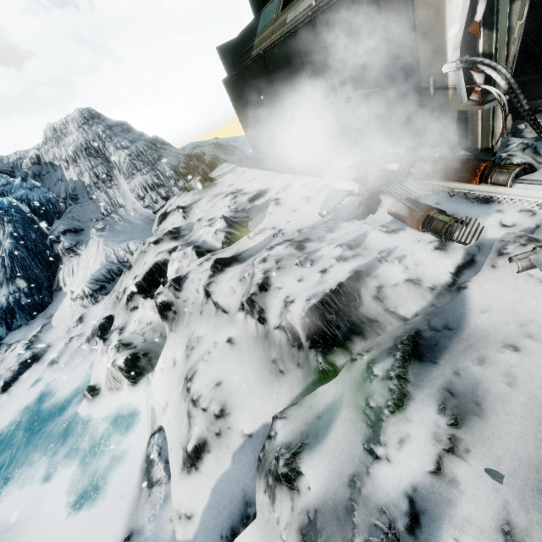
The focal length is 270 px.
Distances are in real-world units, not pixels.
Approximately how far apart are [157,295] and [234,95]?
26.6 feet

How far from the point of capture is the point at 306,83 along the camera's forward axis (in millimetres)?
6230

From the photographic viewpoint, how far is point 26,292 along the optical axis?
10.1 m

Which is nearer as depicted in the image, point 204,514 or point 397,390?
point 397,390

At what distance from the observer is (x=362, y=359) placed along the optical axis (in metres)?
2.82

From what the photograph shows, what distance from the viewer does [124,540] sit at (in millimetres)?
3047

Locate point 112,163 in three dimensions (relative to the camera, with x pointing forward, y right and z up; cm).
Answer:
(1250, -732, 498)

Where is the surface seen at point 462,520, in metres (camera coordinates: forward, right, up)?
(1.60, 1.13, -1.47)

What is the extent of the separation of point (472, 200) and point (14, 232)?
14.7 m

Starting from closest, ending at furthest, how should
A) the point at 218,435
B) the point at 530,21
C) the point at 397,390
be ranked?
the point at 397,390 < the point at 218,435 < the point at 530,21

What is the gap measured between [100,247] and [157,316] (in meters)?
6.71

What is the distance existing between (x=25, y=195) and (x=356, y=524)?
16.2m

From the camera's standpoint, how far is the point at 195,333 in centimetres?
454

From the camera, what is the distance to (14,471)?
5004mm

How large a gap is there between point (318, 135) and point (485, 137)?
3889 millimetres

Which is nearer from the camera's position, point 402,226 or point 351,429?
point 351,429

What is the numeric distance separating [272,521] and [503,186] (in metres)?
4.41

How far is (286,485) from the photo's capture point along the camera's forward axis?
7.76ft

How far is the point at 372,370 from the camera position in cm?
250

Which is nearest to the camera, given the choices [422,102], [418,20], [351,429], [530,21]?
[351,429]

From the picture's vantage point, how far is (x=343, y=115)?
5836mm

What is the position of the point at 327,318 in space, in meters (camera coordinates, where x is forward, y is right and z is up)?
(2.99, 0.62, -0.53)

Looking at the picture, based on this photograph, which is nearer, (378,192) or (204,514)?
(204,514)
